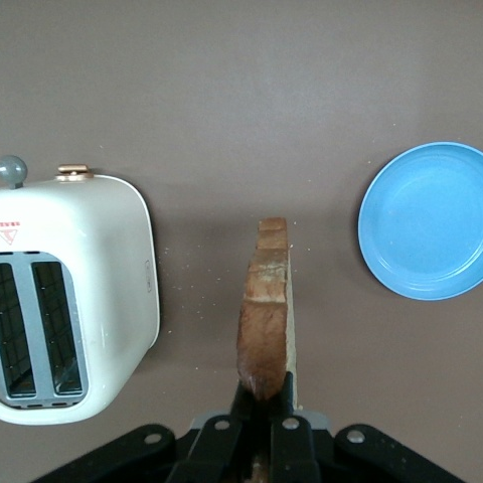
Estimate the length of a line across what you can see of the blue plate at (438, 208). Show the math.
Physical size: about 19.8 cm
Edges: (436, 143), (436, 299)
Size in pixels = 299 - 143 = 156 px
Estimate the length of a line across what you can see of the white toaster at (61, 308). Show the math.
Physical size: about 26.1 cm
Edges: (61, 166), (61, 423)
Size in pixels = 423 - 166 = 257 px
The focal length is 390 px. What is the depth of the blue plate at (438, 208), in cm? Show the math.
Depth = focal length * physical size / size in pixels = 390 * 19.8 / 156 = 49.5 cm
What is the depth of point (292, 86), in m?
0.458
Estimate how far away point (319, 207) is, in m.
0.493
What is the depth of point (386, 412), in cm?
56.6
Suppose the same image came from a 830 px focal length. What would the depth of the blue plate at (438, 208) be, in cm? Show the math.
Depth = focal length * physical size / size in pixels = 830 * 19.8 / 156 = 105.3 cm
